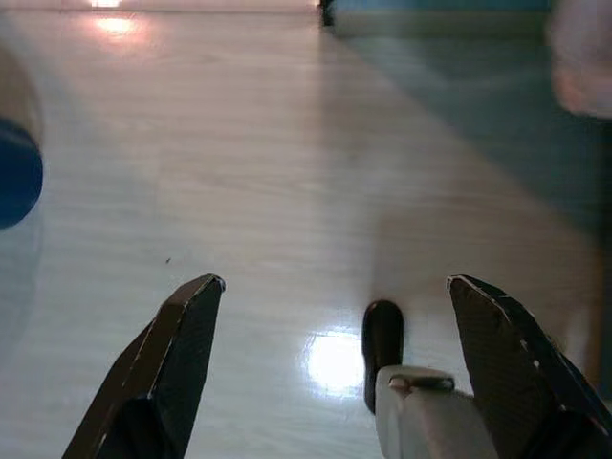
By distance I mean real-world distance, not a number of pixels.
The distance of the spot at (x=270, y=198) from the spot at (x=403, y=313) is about eleven inches.
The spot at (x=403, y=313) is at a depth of twenty-four inches.
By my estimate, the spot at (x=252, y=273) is twenty-four inches from the camera.
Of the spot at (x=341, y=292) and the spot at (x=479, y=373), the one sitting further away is the spot at (x=341, y=292).
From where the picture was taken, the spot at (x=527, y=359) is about three inches away.
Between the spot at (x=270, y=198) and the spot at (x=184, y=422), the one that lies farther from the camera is the spot at (x=270, y=198).
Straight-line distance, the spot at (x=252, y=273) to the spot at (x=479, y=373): twenty-one inches.
